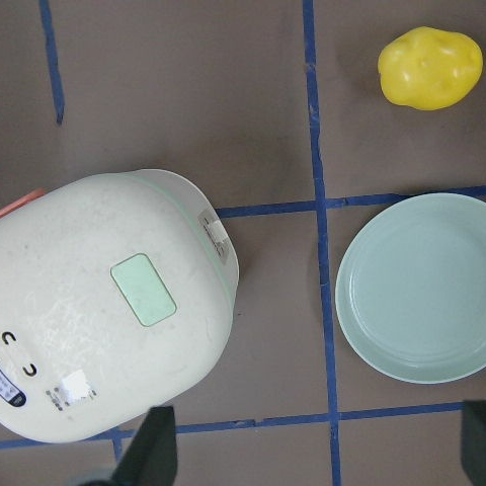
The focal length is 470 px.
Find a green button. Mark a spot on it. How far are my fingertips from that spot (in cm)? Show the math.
Where the fingertips would meet: pixel (316, 415), depth: about 16.0 cm
Green button: pixel (135, 275), depth: about 29.7 cm
Forward = object depth - fingertip depth = 29.7 - 16.0 = 13.7 cm
Right of the fingertips: about -10.6 cm
Down from the fingertips: about -3.7 cm
Straight-line distance = sqrt(forward^2 + right^2 + down^2) = sqrt(13.7^2 + (-10.6)^2 + (-3.7)^2) = 17.7 cm
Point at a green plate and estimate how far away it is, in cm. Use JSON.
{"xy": [436, 278], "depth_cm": 49.2}
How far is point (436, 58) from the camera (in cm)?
40.4
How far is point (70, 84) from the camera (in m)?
0.451
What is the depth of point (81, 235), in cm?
29.2
